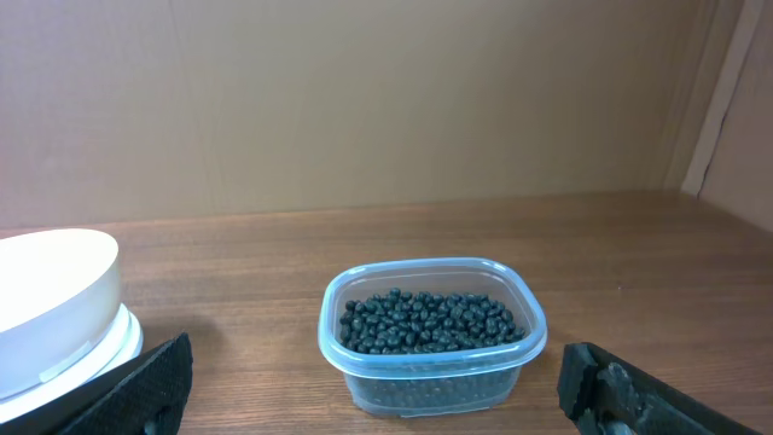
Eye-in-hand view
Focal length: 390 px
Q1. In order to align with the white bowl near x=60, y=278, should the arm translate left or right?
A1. The white bowl near x=60, y=278? left.

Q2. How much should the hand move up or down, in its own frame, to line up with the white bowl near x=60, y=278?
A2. It's 134 millimetres down.

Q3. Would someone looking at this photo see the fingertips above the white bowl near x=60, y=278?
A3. No.

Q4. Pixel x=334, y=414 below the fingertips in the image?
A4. Yes.

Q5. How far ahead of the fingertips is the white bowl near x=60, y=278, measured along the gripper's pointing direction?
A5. Close to 235 millimetres.

